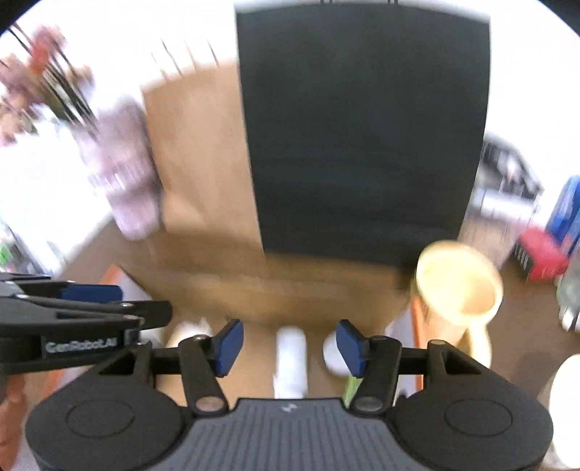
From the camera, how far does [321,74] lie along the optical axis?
21.2 centimetres

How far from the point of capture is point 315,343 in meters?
0.28

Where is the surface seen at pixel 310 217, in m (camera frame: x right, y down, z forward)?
(0.024, -0.054, 0.329)

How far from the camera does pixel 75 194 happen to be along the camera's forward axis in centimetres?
60.5

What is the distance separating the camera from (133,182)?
0.39 metres

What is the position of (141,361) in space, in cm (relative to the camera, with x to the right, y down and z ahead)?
(-4.7, 3.2, 7.2)

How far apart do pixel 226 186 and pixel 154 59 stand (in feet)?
0.88

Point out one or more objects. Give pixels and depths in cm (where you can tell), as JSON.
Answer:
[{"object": "white lid", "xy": [335, 357]}, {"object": "white bottle", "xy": [290, 359], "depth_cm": 24.2}]

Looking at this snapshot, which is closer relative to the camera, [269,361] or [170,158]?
[269,361]

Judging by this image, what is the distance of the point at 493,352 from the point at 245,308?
293 millimetres

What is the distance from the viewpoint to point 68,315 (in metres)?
0.09

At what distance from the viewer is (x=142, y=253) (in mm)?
426

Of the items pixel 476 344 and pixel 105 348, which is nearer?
pixel 105 348

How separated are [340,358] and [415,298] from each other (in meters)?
0.09

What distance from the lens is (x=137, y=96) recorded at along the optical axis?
361mm

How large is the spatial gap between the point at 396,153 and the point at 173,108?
1.023ft

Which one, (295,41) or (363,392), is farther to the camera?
(295,41)

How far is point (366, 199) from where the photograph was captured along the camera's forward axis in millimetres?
289
